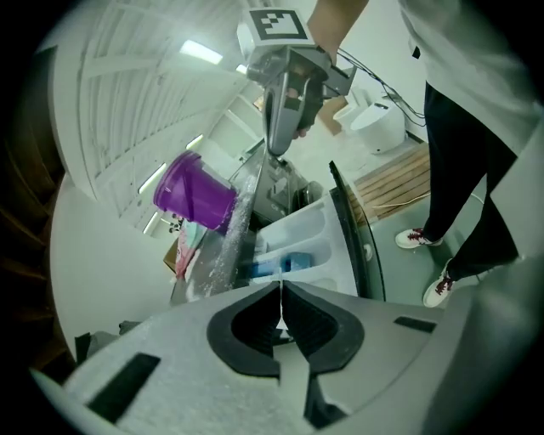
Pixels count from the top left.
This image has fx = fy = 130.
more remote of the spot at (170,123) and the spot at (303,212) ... the spot at (170,123)
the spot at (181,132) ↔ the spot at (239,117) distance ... 8 ft
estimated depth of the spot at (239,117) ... 15 ft
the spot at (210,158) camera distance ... 17 ft
